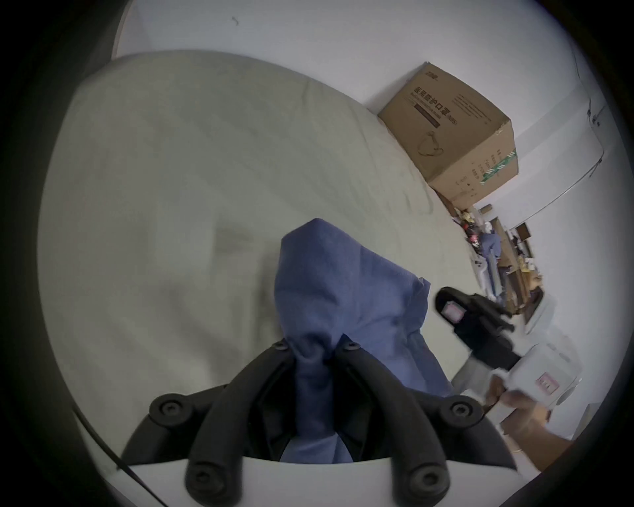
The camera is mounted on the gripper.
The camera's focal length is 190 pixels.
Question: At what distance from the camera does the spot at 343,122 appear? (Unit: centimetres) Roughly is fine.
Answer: 46 centimetres

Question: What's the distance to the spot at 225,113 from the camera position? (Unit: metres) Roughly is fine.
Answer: 0.23 metres

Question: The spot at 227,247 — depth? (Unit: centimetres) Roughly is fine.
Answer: 16 centimetres

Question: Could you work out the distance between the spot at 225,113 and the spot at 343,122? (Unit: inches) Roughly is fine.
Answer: 14 inches

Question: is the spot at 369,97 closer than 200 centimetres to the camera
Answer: yes

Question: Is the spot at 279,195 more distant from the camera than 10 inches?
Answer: no

